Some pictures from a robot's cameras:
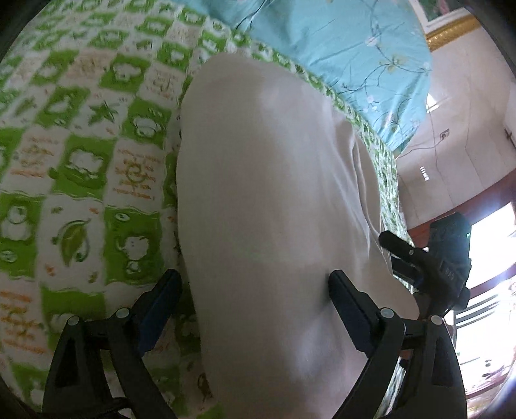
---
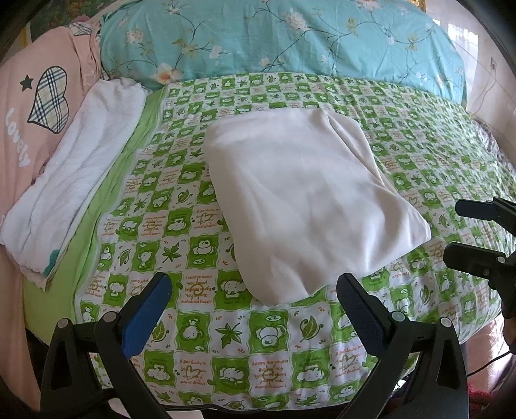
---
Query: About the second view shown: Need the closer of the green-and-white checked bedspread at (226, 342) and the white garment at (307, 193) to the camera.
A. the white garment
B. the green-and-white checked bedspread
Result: B
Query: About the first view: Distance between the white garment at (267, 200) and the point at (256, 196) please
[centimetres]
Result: 0.6 cm.
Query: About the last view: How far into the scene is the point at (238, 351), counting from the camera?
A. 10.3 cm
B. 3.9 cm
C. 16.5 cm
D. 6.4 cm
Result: C
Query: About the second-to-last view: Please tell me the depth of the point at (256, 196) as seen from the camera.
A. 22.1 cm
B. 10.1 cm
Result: B
